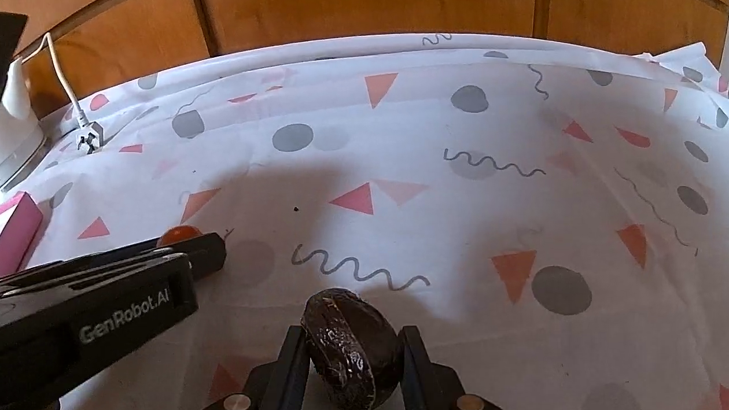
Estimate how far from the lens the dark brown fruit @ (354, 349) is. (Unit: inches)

3.8

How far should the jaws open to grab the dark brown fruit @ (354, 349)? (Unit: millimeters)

26

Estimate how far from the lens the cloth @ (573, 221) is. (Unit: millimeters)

170

